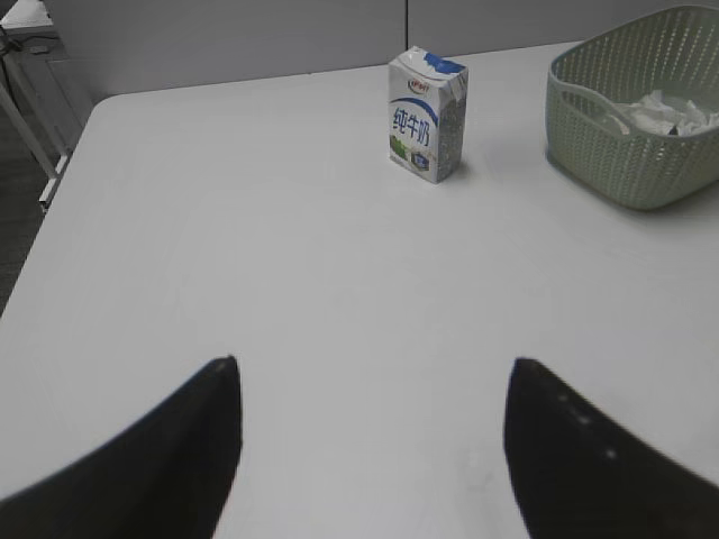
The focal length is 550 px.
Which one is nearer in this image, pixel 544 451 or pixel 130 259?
pixel 544 451

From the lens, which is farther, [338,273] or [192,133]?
[192,133]

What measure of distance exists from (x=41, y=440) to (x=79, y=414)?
2.6 cm

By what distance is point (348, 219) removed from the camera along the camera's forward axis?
48.9 cm

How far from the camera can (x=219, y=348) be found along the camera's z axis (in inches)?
15.90

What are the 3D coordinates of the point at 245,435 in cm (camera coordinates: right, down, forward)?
(-7.3, 11.8, 35.6)

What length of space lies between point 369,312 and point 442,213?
0.125m

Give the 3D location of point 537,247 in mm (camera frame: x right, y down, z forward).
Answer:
(144, -3, 449)

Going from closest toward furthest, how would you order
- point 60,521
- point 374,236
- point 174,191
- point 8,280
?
1. point 60,521
2. point 374,236
3. point 174,191
4. point 8,280

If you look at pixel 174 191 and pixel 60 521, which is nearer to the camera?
pixel 60 521

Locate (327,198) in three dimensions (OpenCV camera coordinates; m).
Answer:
(-0.030, -0.049, 0.512)

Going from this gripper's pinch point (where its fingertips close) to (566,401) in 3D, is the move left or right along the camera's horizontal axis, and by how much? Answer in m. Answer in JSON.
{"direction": "right", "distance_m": 0.034}

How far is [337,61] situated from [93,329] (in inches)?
16.63

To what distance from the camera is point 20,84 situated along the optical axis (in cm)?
146.4

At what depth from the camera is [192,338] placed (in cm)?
41.2

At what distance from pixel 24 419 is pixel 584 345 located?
38.4 centimetres

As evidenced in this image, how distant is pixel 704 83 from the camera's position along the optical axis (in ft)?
1.823

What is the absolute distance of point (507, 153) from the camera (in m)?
0.540

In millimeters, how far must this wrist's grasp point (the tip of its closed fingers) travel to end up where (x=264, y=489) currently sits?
245

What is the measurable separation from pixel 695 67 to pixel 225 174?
48.1 cm

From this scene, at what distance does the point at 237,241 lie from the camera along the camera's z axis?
1.578 ft

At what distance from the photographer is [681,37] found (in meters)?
0.551

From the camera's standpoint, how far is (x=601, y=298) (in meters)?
0.409

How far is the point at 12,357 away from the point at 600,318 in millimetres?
429

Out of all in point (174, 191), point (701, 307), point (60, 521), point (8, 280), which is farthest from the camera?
point (8, 280)

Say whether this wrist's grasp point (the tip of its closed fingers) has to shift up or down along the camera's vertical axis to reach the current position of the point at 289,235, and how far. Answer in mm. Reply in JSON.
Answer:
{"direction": "up", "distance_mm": 46}

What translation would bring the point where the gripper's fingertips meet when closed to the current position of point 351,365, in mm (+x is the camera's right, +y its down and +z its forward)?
(-8, 48, 264)
